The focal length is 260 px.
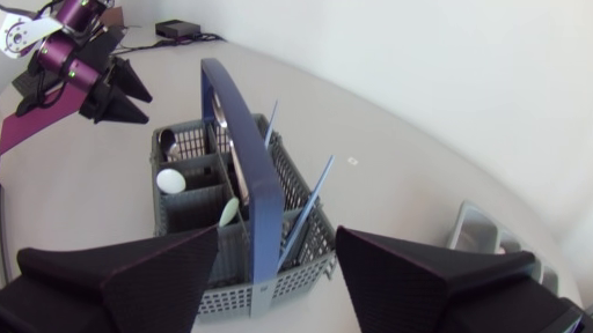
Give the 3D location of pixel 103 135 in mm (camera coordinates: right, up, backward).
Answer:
(-406, 65, -447)

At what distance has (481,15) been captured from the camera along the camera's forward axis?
0.408m

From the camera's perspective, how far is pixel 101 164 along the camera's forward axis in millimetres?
389

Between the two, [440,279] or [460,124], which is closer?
[440,279]

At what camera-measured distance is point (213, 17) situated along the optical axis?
3.135 ft

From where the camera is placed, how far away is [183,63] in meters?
0.760

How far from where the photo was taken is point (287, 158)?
294 mm

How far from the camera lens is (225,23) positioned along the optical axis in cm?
93.1

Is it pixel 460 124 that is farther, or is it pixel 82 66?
pixel 460 124

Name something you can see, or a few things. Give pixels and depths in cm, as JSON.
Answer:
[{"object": "basket", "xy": [192, 206], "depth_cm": 25.1}]

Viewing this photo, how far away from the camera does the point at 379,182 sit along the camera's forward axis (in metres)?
0.465

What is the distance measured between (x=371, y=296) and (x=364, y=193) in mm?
371

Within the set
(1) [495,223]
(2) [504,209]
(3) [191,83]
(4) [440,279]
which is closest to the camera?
(4) [440,279]

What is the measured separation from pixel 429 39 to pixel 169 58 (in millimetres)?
809

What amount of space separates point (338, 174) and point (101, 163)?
0.441 metres

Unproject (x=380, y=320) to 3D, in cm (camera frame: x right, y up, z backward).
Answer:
(2.8, -5.0, -7.3)

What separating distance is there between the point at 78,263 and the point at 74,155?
0.527m

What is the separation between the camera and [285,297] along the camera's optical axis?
10.96 inches
